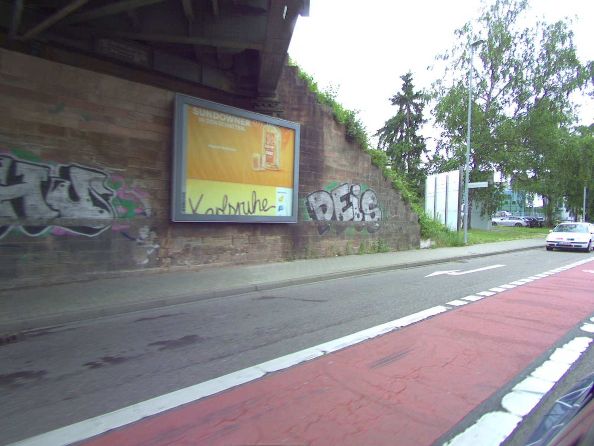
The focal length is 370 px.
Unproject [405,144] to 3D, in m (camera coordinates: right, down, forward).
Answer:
(9.18, -6.47, 32.01)

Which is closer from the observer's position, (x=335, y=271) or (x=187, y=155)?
(x=187, y=155)

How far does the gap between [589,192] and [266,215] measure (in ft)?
149

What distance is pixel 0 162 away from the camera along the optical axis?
610 centimetres

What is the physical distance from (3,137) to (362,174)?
1058cm

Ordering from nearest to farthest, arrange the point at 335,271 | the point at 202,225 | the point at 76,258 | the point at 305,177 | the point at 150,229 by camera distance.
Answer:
the point at 76,258
the point at 150,229
the point at 202,225
the point at 335,271
the point at 305,177

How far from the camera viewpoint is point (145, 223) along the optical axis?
7.93 meters

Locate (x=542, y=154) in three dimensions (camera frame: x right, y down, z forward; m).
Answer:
(19.65, -5.29, 30.97)

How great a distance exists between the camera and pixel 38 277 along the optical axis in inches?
257

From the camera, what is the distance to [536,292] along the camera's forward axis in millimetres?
7934

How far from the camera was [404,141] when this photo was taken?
34.0 m

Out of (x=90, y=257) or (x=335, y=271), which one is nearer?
(x=90, y=257)

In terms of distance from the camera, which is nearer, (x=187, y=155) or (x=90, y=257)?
(x=90, y=257)

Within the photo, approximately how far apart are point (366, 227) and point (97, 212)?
9198 mm

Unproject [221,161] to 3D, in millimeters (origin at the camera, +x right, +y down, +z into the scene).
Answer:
(-1884, -1467, 8993)

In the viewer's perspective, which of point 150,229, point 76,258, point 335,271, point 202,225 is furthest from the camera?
point 335,271

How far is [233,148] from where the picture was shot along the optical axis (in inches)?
364

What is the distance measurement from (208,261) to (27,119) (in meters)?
4.70

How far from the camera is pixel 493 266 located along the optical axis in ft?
40.1

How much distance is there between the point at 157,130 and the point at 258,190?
298cm

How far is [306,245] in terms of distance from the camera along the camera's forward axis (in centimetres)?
1150

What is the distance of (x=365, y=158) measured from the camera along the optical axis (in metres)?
13.6

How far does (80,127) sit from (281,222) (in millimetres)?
5659
